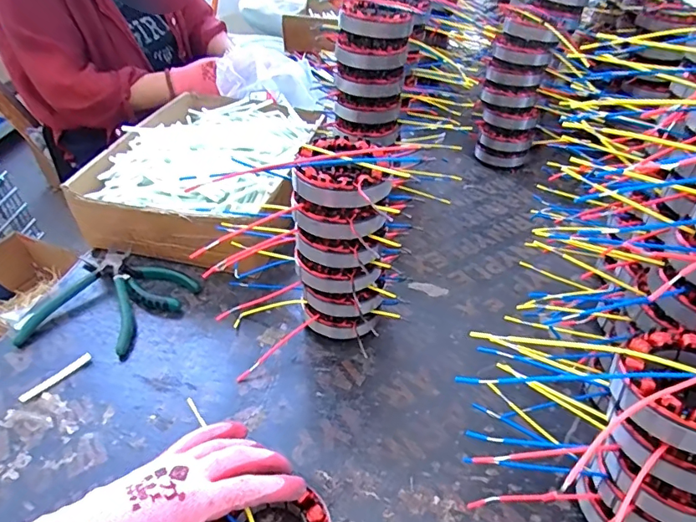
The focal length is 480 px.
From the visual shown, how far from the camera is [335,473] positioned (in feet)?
1.321

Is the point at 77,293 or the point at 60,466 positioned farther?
the point at 77,293

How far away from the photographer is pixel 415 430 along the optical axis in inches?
17.09

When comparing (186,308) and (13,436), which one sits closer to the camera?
(13,436)

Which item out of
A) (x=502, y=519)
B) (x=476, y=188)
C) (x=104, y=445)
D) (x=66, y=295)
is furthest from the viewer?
(x=476, y=188)

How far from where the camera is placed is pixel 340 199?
0.394 metres

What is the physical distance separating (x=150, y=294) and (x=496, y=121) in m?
0.578

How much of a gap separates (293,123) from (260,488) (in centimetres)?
57.5

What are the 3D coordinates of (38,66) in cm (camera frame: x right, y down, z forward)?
(-55.6, -35.0, 86.5)

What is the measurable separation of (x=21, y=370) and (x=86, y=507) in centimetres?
23.8

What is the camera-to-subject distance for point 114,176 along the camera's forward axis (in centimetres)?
59.8

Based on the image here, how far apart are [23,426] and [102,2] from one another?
2.502 feet

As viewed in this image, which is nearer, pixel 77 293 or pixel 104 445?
pixel 104 445

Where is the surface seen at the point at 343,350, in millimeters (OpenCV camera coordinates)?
(-5, 93, 502)

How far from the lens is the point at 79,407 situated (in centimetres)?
44.2

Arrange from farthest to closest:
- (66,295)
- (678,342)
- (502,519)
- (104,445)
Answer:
(66,295) > (104,445) > (502,519) > (678,342)

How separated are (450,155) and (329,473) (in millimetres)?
597

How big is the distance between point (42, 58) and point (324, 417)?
83.8 centimetres

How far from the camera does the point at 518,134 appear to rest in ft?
2.519

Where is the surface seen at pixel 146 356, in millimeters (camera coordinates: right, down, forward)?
(-204, 97, 487)

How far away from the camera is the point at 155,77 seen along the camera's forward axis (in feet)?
2.942

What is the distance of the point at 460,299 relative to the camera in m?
0.568

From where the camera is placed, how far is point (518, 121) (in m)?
0.758
